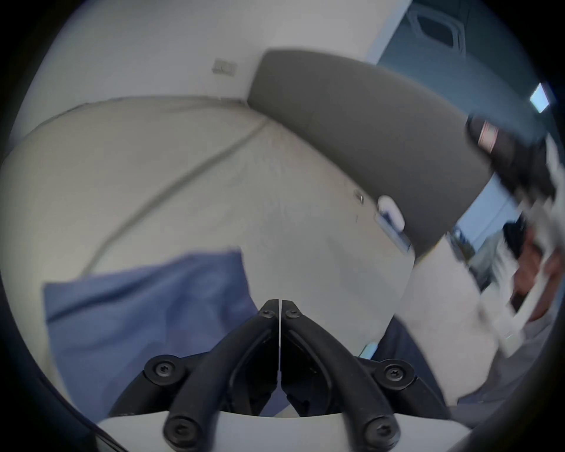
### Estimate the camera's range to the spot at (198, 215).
23 cm.

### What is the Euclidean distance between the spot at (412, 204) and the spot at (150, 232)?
70 cm.

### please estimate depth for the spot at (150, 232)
18 cm.

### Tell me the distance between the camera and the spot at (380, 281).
30 cm.

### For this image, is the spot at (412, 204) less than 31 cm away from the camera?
No.

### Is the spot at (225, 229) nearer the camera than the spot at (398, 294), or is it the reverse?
The spot at (225, 229).

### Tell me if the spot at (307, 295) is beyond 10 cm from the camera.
Yes.

